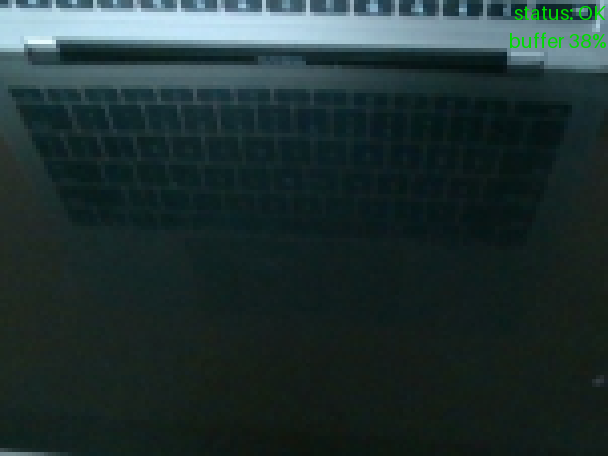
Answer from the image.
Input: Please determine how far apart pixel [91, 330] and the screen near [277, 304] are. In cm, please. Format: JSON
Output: {"result_cm": 5.0}
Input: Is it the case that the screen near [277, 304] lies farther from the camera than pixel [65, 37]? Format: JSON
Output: {"result": false}
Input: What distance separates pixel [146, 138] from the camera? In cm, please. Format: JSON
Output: {"result_cm": 24.8}
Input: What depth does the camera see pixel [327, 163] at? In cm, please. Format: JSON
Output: {"result_cm": 22.8}
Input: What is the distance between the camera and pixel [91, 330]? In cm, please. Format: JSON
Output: {"result_cm": 17.4}
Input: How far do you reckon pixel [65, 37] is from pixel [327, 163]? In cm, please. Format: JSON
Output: {"result_cm": 15.1}
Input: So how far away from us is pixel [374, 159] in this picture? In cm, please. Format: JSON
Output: {"result_cm": 22.9}
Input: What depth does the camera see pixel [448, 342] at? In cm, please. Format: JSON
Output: {"result_cm": 16.3}
